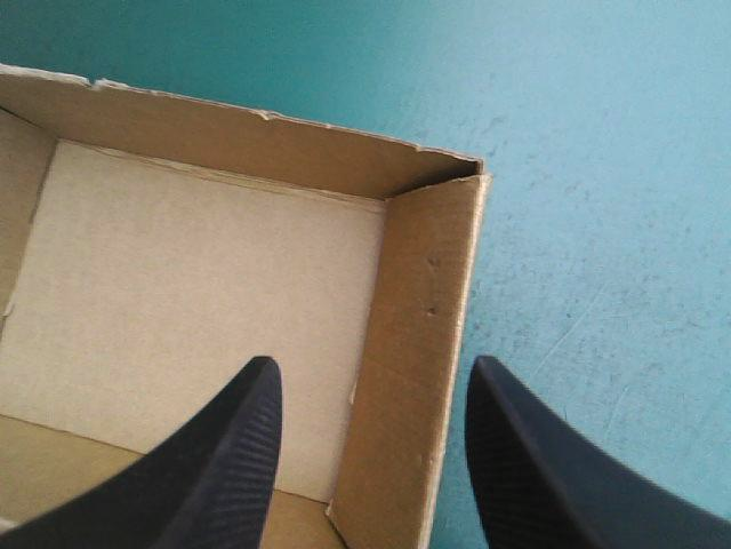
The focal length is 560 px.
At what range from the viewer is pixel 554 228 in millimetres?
332

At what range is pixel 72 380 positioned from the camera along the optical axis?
1.172 feet

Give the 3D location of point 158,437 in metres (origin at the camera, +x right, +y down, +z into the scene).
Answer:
(-0.125, 0.115, 0.345)

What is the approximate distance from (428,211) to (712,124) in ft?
0.60

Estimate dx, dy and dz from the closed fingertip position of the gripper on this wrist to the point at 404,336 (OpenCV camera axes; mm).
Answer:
(19, 12, 155)

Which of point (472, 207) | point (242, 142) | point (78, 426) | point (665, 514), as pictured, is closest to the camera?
point (665, 514)

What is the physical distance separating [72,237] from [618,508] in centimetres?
37.7

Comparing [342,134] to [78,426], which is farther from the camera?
[78,426]

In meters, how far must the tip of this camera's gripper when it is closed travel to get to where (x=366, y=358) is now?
0.21

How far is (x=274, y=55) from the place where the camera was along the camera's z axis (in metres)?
0.36

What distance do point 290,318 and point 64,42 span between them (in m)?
0.24

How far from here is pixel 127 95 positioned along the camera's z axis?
27.2 centimetres

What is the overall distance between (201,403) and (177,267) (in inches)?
3.38

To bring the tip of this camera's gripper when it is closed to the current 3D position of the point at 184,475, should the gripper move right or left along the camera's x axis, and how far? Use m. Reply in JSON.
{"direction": "left", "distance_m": 0.025}

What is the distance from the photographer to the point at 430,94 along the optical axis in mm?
351

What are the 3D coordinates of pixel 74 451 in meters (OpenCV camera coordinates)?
(-0.164, 0.115, 0.322)

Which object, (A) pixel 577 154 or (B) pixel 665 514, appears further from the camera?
(A) pixel 577 154

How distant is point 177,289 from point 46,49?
0.19m

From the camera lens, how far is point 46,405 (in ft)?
1.17

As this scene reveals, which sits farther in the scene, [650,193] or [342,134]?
[650,193]

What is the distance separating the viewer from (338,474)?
1.061 feet

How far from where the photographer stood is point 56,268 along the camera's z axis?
0.37 m

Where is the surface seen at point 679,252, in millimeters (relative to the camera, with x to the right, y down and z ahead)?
(178, 2, 323)

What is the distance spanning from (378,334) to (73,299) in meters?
0.20

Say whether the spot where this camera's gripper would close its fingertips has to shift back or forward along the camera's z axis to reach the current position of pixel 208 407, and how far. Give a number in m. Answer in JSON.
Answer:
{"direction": "back", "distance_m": 0.026}

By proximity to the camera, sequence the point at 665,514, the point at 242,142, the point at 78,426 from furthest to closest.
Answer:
the point at 78,426 → the point at 242,142 → the point at 665,514

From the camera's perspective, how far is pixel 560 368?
323mm
